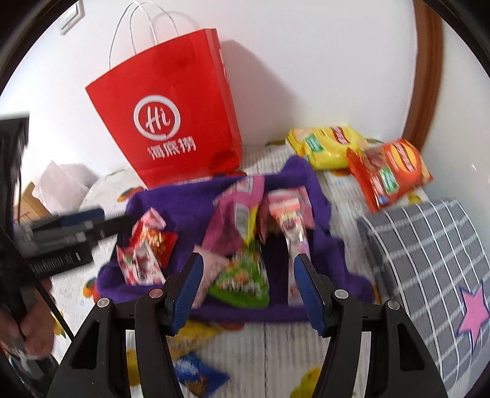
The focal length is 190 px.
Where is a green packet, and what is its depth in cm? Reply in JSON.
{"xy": [241, 279], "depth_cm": 19.1}
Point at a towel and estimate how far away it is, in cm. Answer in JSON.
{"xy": [190, 199], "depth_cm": 31.5}
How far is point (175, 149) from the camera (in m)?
0.30
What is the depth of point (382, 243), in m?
0.19
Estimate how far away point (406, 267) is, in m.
0.17
